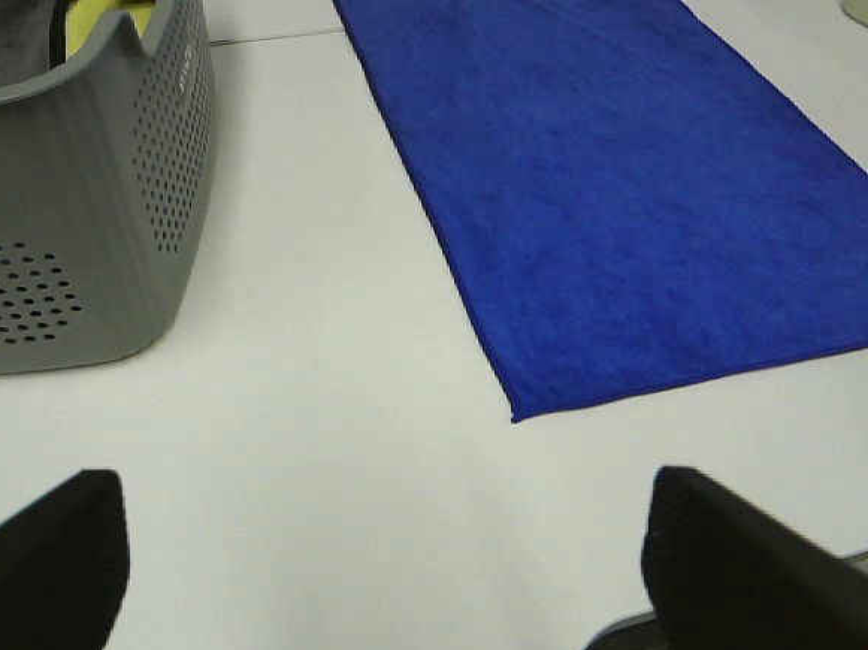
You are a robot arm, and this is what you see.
the basket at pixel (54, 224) depth value (mm) = 358
the basket left-right offset relative to the gripper (mm) = left 157
